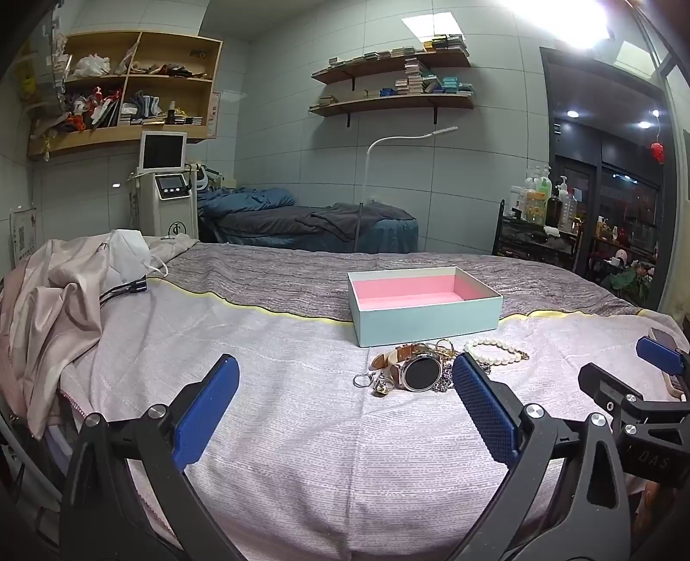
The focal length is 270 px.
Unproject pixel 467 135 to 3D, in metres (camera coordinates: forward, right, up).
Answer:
(1.309, 0.743, 0.865)

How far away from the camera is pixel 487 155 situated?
4.169ft

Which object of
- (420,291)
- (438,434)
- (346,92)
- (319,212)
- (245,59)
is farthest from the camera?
(245,59)

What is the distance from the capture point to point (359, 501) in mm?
129

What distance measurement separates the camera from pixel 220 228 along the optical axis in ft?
5.585

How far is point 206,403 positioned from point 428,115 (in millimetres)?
1825

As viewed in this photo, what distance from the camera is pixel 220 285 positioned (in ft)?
1.504

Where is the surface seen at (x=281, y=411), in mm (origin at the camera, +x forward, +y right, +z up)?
(202, -54, -113)

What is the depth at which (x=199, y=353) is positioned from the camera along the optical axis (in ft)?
0.857

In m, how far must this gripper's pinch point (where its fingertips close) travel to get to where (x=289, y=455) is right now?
0.106

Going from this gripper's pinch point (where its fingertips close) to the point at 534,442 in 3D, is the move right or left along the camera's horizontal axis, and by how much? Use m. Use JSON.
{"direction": "right", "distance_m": 0.052}

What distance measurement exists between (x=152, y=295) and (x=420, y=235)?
5.148 feet

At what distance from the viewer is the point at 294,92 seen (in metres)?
2.001

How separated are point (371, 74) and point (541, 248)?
1.659 meters

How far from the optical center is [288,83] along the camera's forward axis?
6.612 ft

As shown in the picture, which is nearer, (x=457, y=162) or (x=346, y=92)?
(x=457, y=162)

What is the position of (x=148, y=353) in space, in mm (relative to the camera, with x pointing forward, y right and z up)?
(238, -228, -87)

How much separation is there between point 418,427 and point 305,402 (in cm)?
10.1

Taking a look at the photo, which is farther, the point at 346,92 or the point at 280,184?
the point at 280,184

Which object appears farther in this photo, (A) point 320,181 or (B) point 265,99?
(B) point 265,99

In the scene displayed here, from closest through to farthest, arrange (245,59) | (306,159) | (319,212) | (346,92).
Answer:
(319,212)
(346,92)
(306,159)
(245,59)

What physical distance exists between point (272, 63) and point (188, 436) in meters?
3.165

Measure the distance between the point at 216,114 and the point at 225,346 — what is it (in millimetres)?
3128

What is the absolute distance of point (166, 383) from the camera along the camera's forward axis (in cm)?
20.3

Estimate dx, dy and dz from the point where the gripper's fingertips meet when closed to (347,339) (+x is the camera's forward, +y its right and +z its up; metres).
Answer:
(0.198, 0.005, -0.042)

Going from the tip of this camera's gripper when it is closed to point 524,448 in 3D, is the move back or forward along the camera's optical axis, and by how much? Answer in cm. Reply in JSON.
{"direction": "back", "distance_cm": 8.3}

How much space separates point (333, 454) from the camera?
0.538 feet
